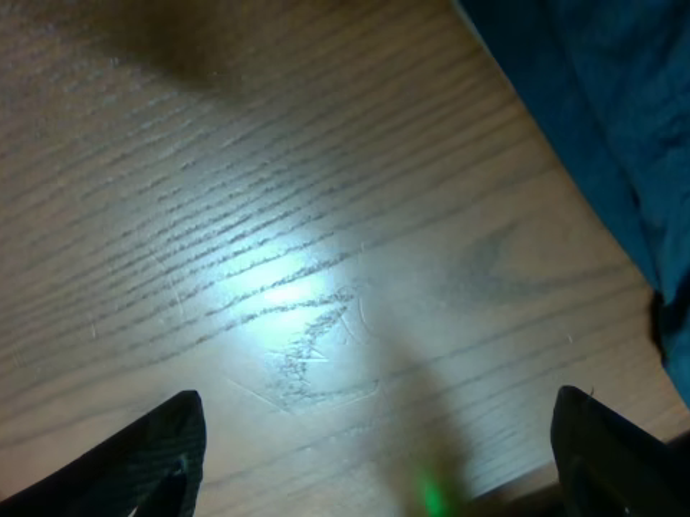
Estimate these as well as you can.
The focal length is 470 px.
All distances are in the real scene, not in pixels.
The point at (410, 395) and the point at (153, 231) sit about 136 millimetres from each other.
The estimated depth of the point at (286, 152) from the camera is 161 millimetres.
The z-distance from the camera to the point at (532, 158) is 175 millimetres.
Of the point at (20, 387) and the point at (410, 395), the more remote from the camera is the point at (410, 395).
Seen from the camera, the point at (396, 217) lies at a depth of 178 millimetres.
Relative to the camera, the point at (153, 231) sits at a depth of 167 millimetres.
From the viewpoint of this photo, the point at (623, 191) is 175 millimetres away.
